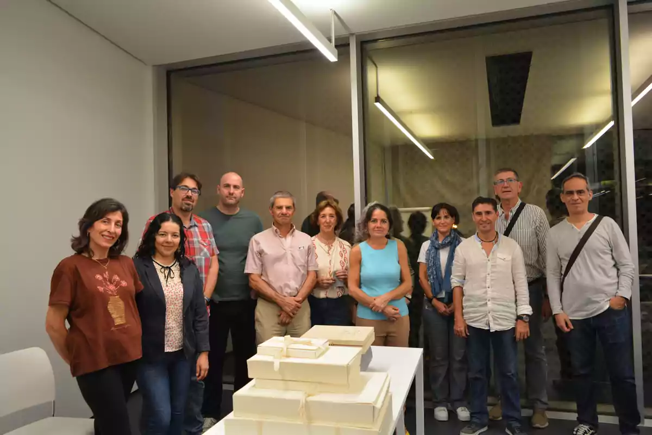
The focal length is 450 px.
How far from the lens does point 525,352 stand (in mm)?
3191

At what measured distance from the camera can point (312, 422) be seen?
1.23 metres

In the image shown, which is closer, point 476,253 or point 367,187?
point 476,253

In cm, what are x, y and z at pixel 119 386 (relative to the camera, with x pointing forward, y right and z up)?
(207, -96, -79)

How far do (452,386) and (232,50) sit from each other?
3.37 meters

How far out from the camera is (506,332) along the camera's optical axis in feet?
9.37

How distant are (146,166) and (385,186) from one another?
2.27m

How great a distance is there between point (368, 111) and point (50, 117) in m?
2.47

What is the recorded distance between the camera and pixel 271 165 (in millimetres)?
4168

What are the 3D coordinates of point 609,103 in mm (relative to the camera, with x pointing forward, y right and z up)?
(3395, 2158, 867)

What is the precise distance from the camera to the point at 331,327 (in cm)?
199

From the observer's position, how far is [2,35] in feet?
9.15

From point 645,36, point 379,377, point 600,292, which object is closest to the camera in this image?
point 379,377

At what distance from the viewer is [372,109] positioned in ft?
13.0

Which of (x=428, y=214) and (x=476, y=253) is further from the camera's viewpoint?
(x=428, y=214)

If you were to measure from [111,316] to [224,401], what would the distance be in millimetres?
2074

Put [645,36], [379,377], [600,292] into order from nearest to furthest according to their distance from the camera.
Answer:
[379,377] < [600,292] < [645,36]

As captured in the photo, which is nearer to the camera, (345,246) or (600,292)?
(600,292)

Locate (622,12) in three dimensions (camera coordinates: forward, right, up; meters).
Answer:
(3.22, 2.14, 1.48)

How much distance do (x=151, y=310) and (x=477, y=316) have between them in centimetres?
199

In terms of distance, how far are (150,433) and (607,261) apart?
2833 millimetres

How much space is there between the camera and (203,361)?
243 centimetres

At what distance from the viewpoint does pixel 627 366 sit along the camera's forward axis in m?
2.80
